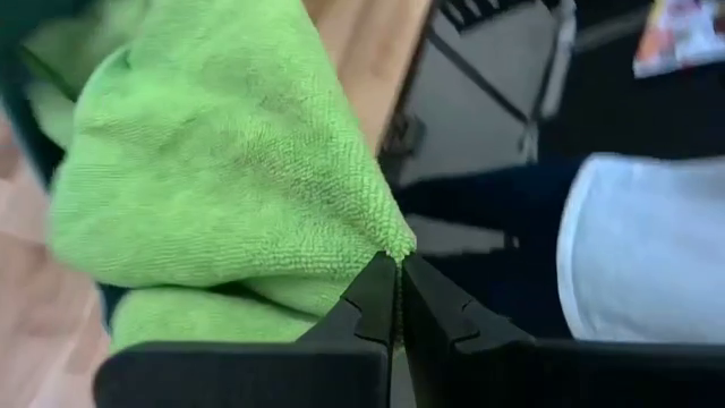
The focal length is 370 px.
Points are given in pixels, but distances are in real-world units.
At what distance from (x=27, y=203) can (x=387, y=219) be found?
1.101 ft

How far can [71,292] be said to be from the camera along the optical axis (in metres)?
0.31

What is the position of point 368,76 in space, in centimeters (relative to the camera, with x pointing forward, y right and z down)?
(48.1, 0.5, -17.2)

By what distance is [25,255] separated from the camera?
0.963 feet

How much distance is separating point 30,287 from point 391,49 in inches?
18.37

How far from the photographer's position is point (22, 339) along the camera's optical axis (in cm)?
29.4

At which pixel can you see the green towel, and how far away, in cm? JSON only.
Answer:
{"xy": [391, 240], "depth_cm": 10.7}

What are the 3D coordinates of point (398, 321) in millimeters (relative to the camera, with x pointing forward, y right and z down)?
(93, 8, 29)

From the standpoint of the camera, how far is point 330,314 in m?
0.07

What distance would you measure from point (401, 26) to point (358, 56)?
3.61 inches

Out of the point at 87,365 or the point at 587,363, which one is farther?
the point at 87,365

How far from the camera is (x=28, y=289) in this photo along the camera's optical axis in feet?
0.97

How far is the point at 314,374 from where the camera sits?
0.04 metres

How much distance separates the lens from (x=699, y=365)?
0.04 m

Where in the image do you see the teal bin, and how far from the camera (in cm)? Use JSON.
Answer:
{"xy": [23, 103], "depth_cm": 24.3}

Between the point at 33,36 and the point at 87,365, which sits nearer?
the point at 33,36

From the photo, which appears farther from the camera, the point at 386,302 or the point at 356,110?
the point at 356,110

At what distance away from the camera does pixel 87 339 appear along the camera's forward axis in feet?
1.04

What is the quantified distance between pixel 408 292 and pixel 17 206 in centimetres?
35.4
